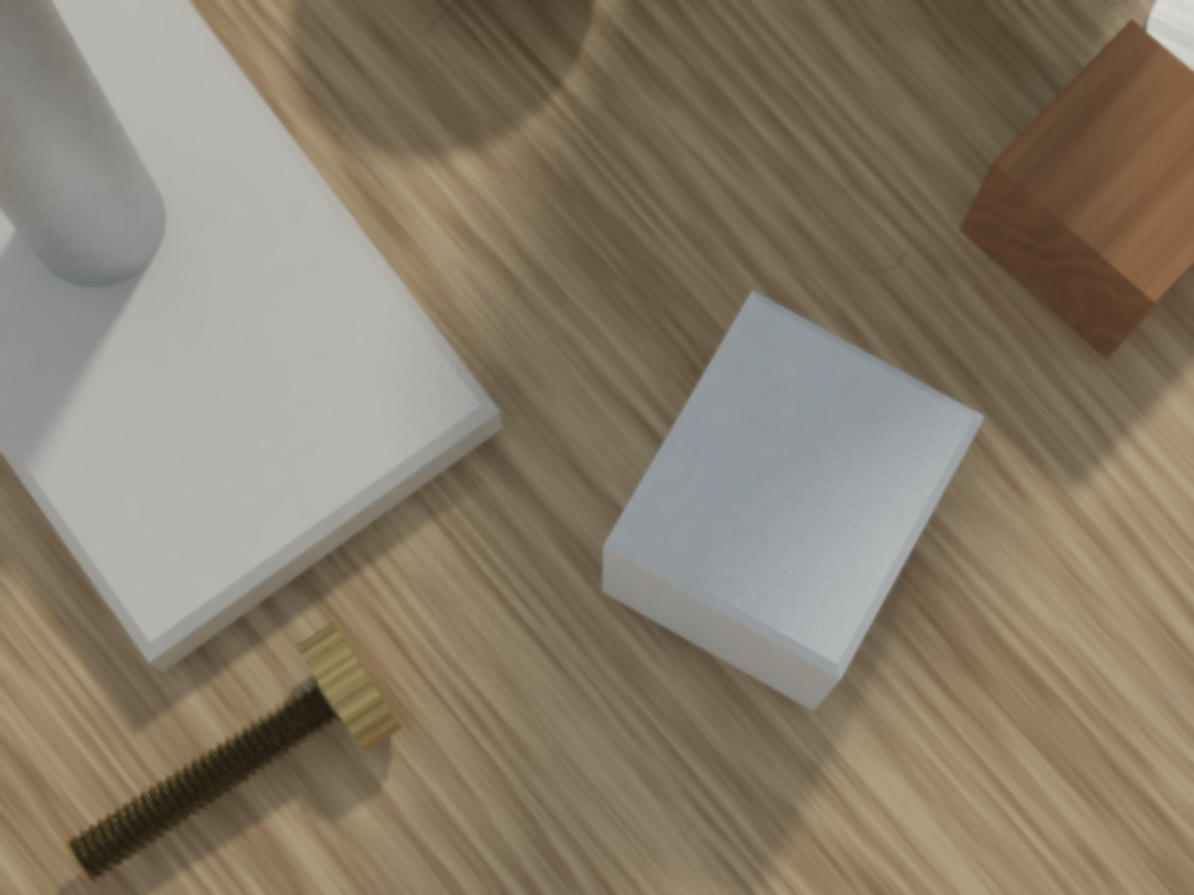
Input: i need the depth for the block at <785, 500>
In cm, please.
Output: 31.0
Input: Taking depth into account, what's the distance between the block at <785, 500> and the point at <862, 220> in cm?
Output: 7.1
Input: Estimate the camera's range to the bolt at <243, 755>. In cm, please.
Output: 33.2
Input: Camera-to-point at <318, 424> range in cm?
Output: 34.0
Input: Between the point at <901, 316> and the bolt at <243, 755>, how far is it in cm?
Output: 12.6
